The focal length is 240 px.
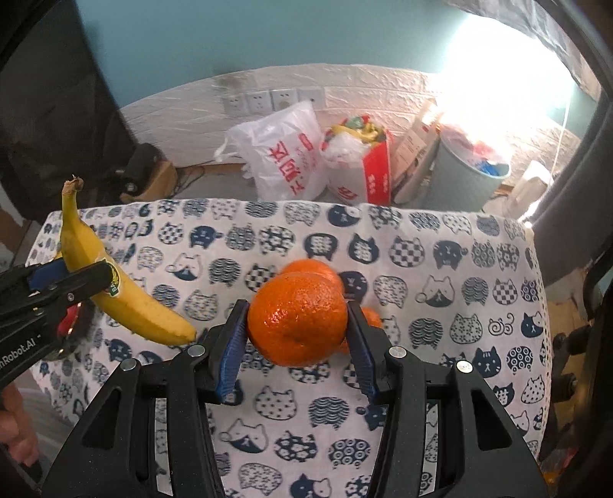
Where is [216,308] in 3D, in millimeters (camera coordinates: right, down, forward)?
(-91, 69, 254)

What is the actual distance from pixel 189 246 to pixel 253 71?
60.3cm

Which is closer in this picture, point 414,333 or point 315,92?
point 414,333

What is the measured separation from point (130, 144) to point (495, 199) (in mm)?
1593

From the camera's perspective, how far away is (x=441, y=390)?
0.058m

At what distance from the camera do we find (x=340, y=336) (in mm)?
95

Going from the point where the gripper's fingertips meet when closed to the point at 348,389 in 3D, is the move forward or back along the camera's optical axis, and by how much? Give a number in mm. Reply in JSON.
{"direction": "forward", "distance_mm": 71}

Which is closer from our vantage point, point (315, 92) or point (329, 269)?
point (329, 269)

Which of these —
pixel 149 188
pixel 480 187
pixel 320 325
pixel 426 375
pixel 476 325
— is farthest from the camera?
pixel 149 188

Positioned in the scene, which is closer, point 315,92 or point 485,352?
point 485,352

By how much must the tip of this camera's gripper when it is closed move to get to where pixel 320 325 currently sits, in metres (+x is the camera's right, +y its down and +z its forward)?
(0.009, -0.006, -0.039)

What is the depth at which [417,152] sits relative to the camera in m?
0.591

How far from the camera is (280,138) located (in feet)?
2.043

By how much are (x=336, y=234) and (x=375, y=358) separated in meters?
0.207

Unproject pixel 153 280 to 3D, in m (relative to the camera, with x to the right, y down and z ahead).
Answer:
(-0.186, 0.042, 0.265)

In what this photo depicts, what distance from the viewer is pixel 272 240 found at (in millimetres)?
275

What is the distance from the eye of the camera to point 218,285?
267mm

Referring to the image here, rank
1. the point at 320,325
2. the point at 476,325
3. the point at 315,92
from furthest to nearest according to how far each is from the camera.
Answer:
the point at 315,92 > the point at 476,325 > the point at 320,325

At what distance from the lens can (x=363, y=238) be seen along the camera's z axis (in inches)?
10.42

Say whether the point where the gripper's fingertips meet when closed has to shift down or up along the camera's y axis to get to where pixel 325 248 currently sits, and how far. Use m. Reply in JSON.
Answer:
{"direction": "up", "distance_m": 0.036}

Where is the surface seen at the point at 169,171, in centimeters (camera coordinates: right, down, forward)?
(-56.4, -33.9, 90.2)

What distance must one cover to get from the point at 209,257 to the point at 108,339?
0.184 metres

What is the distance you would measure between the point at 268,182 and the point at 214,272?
17.91 inches

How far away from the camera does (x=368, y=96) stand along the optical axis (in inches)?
23.02

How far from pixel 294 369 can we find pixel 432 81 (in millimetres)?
777

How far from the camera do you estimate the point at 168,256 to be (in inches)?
11.17

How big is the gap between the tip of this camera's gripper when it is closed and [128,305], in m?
0.122
